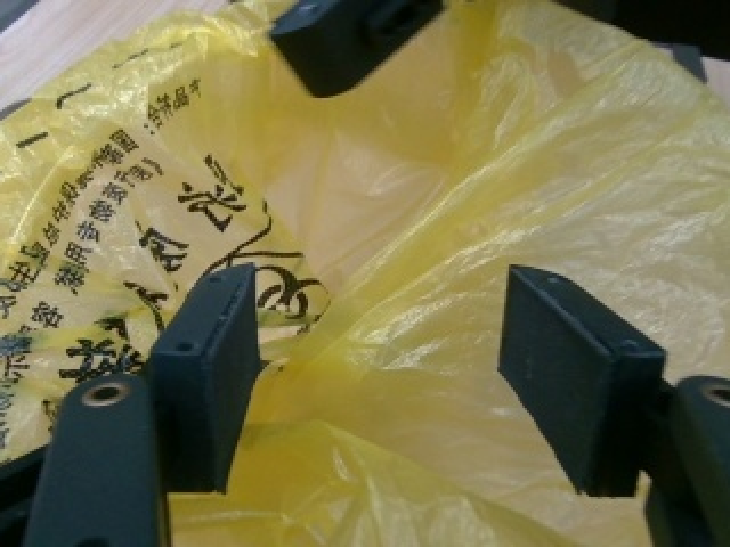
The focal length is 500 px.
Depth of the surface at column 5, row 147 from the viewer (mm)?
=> approx. 99 mm
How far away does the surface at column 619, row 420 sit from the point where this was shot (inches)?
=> approx. 2.9 in
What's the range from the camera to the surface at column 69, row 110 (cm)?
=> approx. 10.6 cm
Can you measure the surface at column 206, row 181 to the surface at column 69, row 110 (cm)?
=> approx. 3.5 cm
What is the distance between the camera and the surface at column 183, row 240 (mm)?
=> approx. 125 mm
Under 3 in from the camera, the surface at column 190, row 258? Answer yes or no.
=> no
